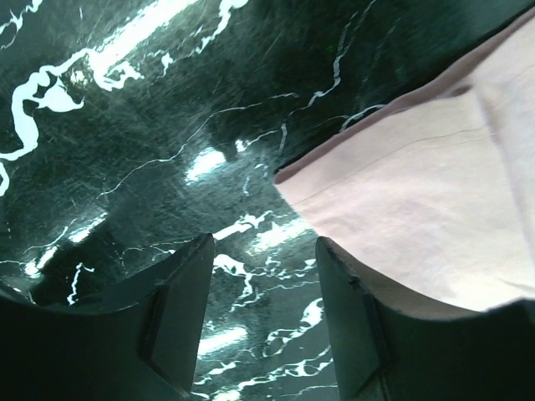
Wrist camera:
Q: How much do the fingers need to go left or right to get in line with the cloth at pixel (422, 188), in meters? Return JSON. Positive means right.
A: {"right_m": 0.089}
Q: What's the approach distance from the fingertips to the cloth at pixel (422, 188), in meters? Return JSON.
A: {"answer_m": 0.045}
